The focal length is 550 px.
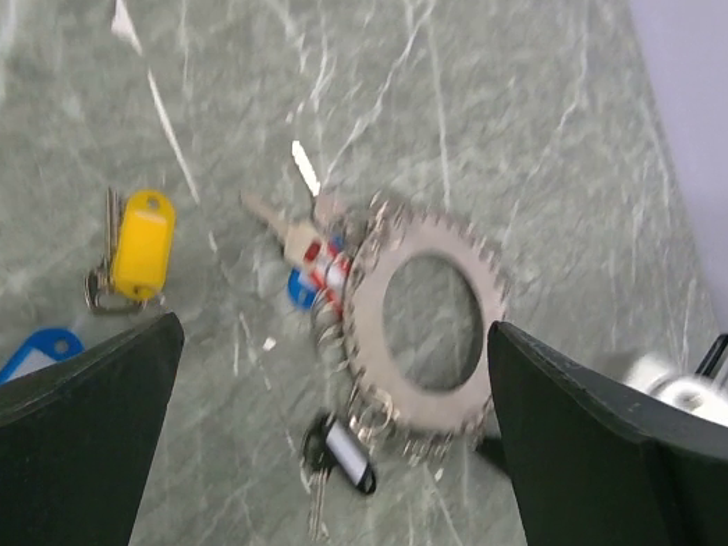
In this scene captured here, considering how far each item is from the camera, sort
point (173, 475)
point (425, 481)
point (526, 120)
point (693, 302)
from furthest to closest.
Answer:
1. point (693, 302)
2. point (526, 120)
3. point (425, 481)
4. point (173, 475)

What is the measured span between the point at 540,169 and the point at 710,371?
0.393 m

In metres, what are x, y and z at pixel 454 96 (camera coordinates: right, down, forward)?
(0.065, -0.127, 0.391)

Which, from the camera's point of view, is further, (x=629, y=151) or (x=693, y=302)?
(x=693, y=302)

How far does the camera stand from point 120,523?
0.114 meters

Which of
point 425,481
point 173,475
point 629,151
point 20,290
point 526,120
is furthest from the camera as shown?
point 629,151

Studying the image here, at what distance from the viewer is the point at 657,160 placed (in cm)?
62.6

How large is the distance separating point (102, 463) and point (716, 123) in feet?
2.473

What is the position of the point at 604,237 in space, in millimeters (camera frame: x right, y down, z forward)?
(226, -33, 514)

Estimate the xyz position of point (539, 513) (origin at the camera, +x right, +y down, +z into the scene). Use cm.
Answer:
(3.5, 4.8, 10.9)

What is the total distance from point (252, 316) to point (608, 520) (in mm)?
206

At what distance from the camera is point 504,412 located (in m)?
0.135

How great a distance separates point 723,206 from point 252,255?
2.136 feet

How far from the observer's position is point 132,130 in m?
0.237

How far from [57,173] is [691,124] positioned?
27.92 inches

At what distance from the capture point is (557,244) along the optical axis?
1.497 ft

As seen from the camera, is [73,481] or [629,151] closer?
[73,481]

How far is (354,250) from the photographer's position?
31.2 cm

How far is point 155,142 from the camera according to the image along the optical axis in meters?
0.244

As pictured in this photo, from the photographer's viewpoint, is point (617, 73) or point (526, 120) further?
point (617, 73)

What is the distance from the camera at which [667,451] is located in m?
0.067

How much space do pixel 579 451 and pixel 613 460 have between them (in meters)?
0.012

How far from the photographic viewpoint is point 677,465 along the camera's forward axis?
64 mm
